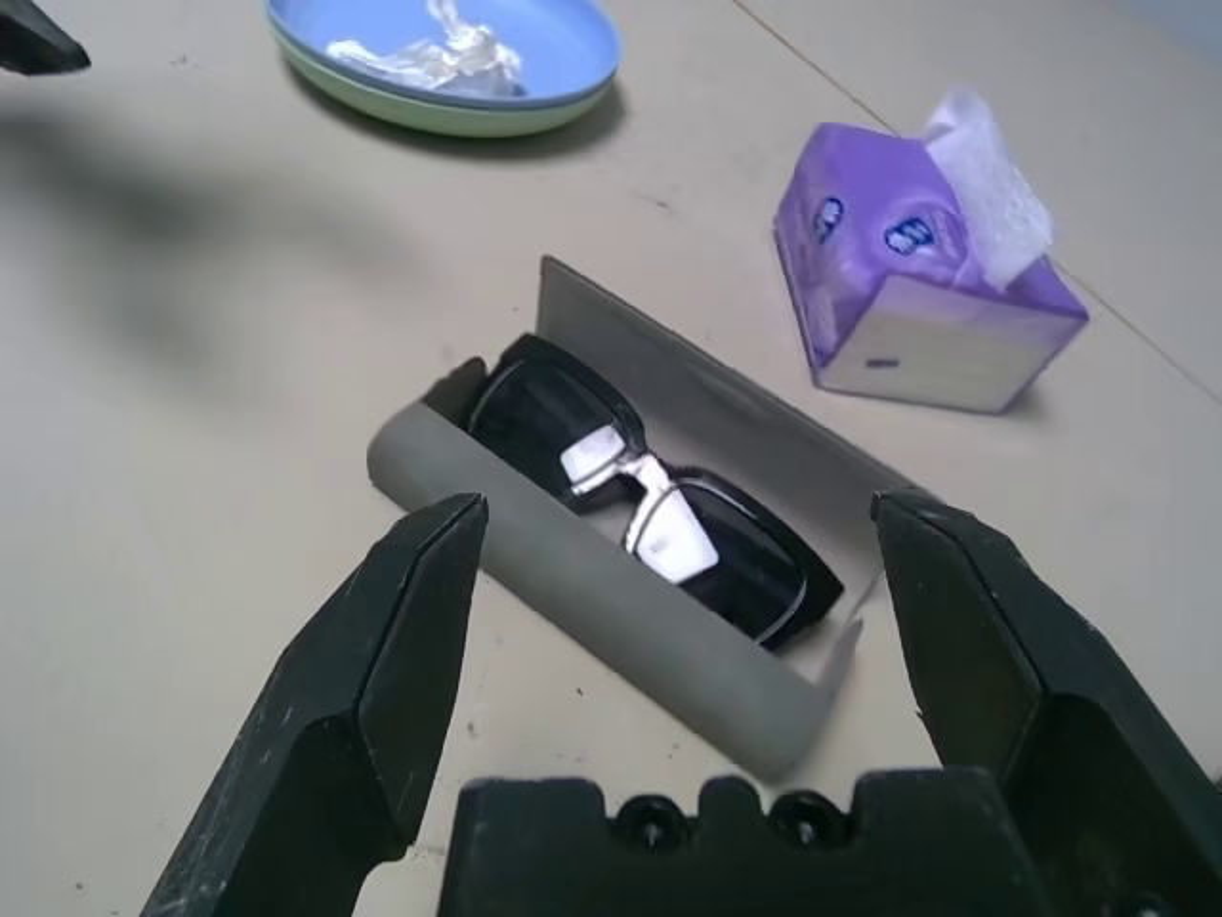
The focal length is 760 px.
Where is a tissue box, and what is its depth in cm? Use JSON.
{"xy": [902, 319], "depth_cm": 29.6}
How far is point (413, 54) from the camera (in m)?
0.366
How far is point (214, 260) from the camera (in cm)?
28.7
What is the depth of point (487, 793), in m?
0.063
